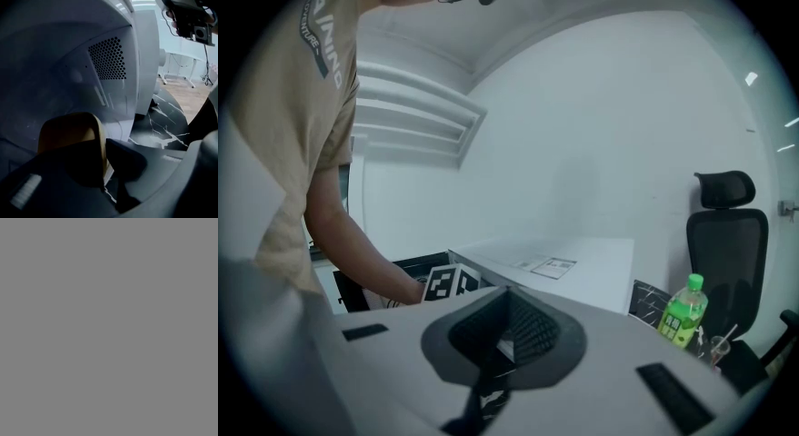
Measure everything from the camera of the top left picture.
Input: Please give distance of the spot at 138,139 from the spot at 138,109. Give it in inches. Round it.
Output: 3 inches
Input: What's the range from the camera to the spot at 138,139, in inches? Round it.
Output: 6 inches
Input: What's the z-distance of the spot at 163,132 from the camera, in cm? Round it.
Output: 15 centimetres
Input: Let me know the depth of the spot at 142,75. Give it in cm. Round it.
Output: 10 centimetres
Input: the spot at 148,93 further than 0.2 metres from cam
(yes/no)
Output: no
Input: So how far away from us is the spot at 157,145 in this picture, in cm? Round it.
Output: 14 centimetres
